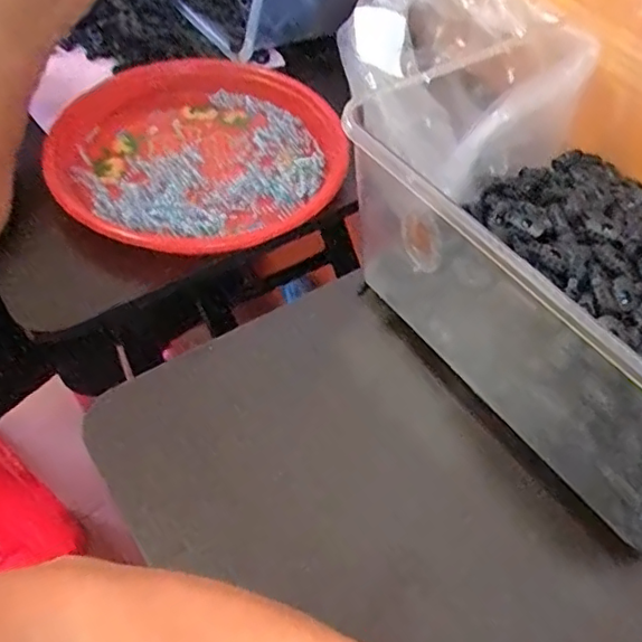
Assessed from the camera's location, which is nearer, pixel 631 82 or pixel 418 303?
pixel 418 303

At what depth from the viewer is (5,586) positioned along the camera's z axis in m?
0.278

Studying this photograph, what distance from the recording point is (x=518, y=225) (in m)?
0.445

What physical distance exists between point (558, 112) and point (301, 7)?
0.289 meters

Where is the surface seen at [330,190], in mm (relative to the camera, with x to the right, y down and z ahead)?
(8, -104, 519)

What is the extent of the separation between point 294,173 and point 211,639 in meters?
0.381

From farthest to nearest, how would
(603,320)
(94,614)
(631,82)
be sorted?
1. (631,82)
2. (603,320)
3. (94,614)

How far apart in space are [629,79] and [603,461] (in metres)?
0.338

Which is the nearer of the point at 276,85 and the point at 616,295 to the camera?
the point at 616,295

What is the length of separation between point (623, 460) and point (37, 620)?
0.297 metres

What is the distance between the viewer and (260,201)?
0.536m

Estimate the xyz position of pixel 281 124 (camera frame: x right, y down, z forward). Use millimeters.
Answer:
(-36, -179, 595)

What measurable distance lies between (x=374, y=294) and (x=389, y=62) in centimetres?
23.9

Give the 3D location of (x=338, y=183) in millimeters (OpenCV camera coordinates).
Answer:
(14, -110, 525)

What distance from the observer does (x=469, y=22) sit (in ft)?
2.038

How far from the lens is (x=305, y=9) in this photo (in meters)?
0.664

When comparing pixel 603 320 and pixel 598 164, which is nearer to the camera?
pixel 603 320

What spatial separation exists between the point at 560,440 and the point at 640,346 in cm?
7.0

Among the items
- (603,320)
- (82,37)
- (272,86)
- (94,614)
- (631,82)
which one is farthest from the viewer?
(82,37)

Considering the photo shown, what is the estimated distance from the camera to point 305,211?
1.642ft

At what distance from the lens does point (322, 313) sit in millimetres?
474

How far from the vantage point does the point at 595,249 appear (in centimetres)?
41.4

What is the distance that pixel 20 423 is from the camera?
126.2 centimetres
